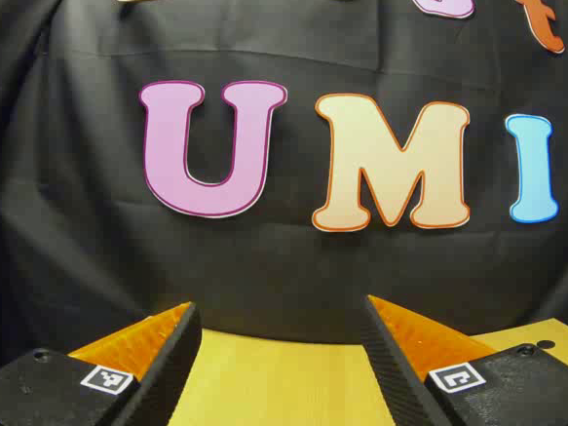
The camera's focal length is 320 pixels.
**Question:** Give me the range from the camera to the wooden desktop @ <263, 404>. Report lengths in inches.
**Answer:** About 17.7 in.

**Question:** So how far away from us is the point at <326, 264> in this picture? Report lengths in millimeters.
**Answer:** About 632 mm.

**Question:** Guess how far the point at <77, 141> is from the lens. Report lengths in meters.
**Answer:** About 0.580 m.

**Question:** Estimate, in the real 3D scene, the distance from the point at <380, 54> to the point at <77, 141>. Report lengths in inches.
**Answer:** About 28.7 in.

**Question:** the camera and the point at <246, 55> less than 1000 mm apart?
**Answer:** Yep.

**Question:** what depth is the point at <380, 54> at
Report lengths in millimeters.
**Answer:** About 588 mm.

